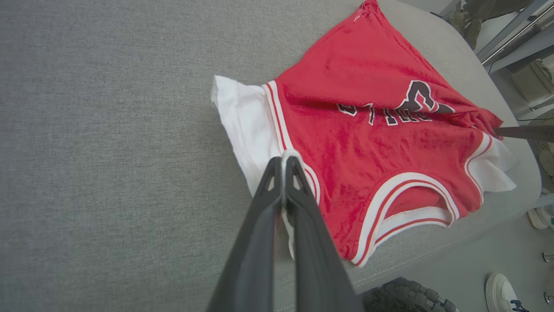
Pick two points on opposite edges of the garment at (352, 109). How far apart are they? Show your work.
True span ~ 24.5 cm
Endpoints: (318, 41), (411, 227)
Span in the image = sqrt((411 - 318)**2 + (227 - 41)**2) = 208 px
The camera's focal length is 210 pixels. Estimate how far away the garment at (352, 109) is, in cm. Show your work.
Depth = focal length * true span / span in the image = 210 * 24.5 / 208 = 24.7 cm
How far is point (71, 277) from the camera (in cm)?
12.7
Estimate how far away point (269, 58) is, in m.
0.231
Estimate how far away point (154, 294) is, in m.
0.142
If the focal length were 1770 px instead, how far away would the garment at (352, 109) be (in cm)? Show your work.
Depth = focal length * true span / span in the image = 1770 * 24.5 / 208 = 208.5 cm
